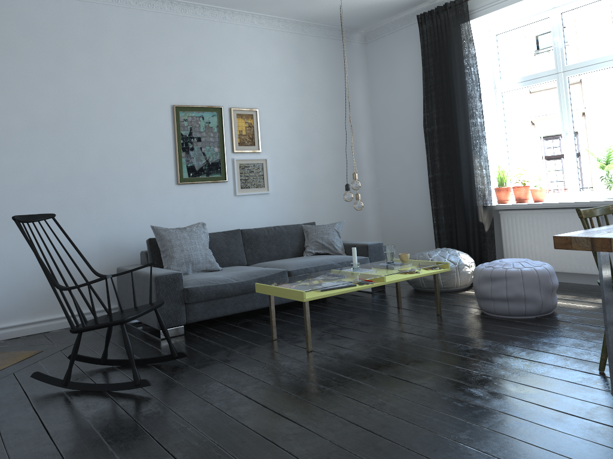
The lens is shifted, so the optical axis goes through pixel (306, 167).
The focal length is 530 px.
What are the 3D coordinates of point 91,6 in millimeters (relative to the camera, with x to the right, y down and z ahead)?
(-2037, -1520, 5004)

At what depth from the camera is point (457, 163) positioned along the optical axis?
5.72 m

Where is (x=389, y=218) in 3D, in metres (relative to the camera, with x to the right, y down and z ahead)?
(1.06, 0.66, 6.76)

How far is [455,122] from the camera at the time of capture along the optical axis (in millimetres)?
5722

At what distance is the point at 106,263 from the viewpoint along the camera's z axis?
191 inches

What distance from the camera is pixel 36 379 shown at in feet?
9.90

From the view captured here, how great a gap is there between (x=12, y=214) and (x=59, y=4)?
1.94m

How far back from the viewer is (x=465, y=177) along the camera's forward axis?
5598 mm

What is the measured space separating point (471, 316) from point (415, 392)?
160 centimetres

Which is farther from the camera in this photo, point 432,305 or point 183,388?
point 432,305

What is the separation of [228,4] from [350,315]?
3436 millimetres

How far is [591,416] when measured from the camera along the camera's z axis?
216 centimetres

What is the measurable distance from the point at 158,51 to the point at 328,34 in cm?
228

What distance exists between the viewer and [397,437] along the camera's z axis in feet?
6.90

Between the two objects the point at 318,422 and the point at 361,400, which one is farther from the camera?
the point at 361,400

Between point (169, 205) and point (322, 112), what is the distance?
226cm

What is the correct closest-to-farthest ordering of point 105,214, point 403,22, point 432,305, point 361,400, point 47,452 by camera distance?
point 47,452 → point 361,400 → point 432,305 → point 105,214 → point 403,22

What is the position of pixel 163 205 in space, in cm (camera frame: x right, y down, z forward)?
(-142, 38, 523)

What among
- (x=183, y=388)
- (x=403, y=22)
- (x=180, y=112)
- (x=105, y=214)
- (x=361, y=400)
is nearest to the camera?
(x=361, y=400)

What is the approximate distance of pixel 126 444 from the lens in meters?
2.22

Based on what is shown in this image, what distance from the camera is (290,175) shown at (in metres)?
6.14

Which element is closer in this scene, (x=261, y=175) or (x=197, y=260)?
(x=197, y=260)

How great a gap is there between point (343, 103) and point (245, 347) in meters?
3.85
